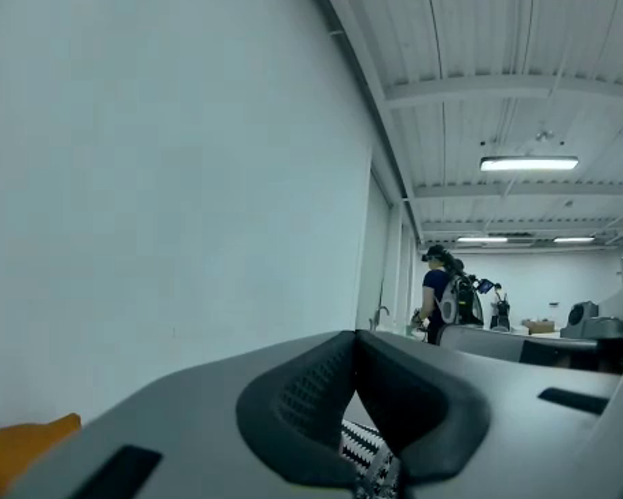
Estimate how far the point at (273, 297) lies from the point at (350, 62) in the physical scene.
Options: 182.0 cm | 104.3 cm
182.0 cm
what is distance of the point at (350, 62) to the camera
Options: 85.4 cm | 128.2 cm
128.2 cm
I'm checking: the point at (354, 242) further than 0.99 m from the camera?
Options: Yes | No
Yes
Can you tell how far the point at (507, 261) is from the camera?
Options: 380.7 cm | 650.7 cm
380.7 cm
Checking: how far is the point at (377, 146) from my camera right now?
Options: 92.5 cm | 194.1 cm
194.1 cm
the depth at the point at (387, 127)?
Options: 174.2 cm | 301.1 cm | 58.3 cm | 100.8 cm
174.2 cm
